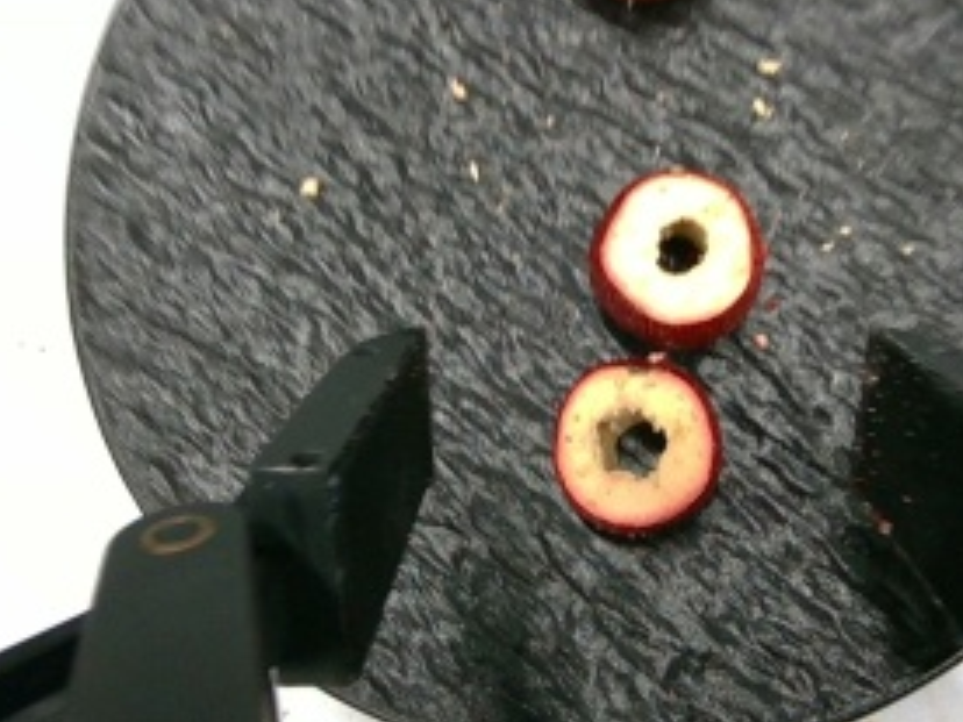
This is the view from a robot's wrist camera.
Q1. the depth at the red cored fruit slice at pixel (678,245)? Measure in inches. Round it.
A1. 5 in

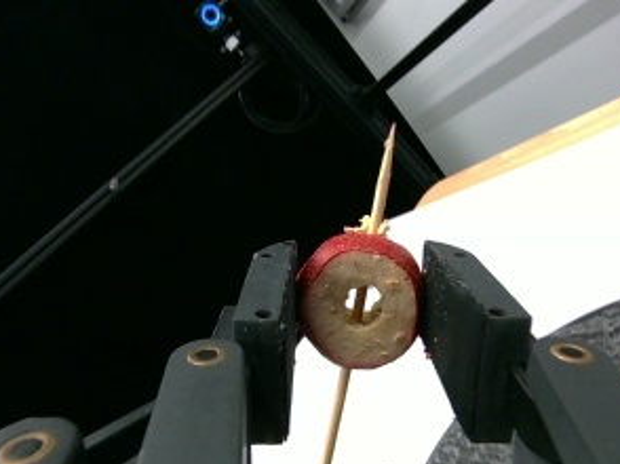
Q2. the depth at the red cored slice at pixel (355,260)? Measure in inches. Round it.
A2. 4 in

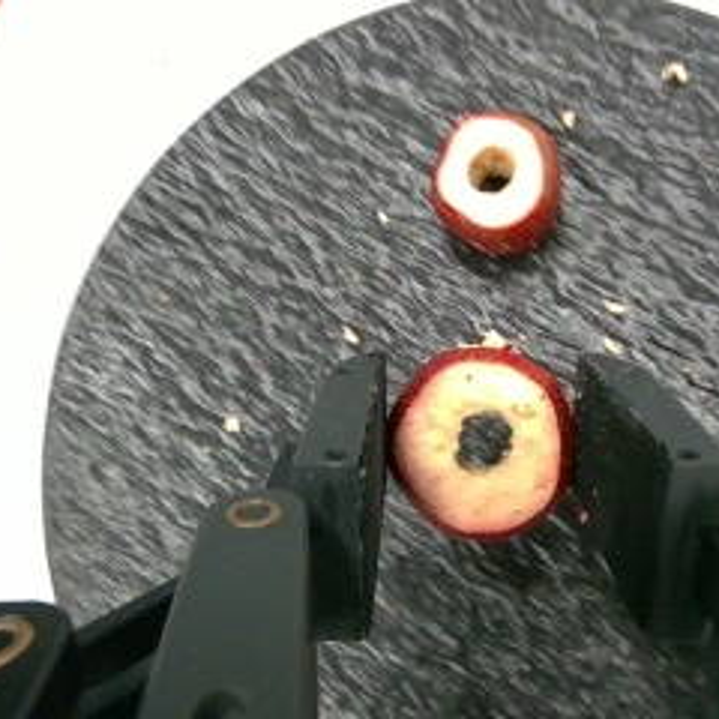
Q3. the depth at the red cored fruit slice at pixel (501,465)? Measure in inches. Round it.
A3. 3 in

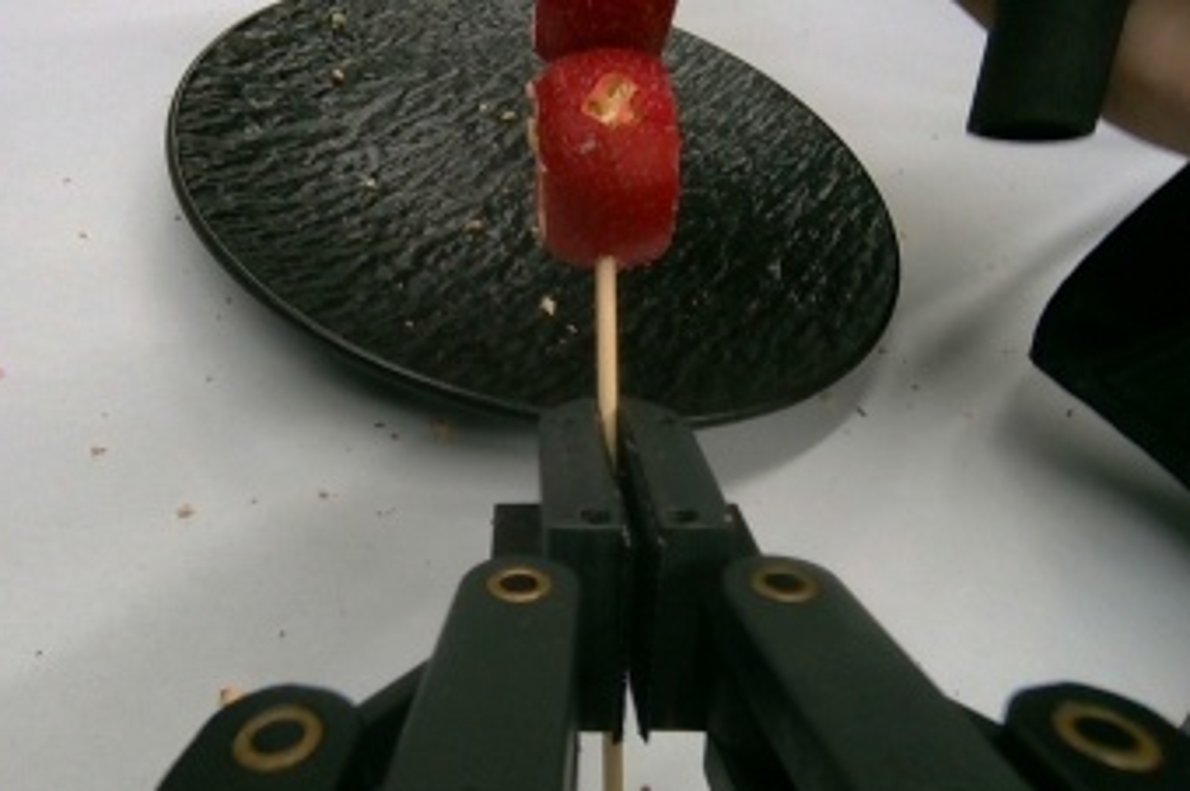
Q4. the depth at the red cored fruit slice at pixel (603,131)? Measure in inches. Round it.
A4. 4 in

